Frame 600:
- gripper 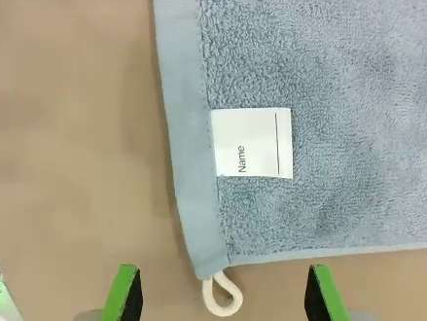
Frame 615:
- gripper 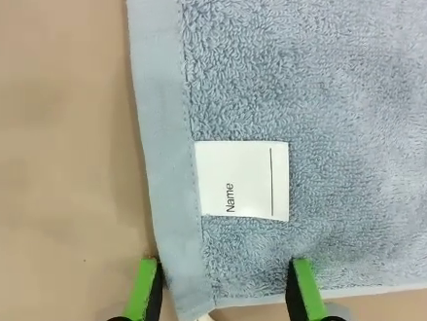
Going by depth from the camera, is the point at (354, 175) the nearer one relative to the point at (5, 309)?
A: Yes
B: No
A
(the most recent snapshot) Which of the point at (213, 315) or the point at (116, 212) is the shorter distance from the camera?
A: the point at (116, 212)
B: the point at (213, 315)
A
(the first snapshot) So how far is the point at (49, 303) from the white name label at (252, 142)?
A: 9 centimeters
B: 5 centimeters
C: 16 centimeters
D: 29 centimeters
C
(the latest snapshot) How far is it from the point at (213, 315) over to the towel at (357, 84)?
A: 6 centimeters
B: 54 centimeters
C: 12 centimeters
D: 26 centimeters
C
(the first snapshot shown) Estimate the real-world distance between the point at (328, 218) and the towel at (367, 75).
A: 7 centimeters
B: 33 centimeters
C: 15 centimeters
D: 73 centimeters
A
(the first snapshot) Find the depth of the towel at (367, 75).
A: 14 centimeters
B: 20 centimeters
A
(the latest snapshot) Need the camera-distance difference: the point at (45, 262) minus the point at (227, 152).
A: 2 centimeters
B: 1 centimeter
A
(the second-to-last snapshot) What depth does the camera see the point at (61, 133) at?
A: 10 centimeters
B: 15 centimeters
B
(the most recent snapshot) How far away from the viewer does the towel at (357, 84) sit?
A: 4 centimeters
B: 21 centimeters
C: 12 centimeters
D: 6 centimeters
C
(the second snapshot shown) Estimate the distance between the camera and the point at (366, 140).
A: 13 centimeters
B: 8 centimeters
A
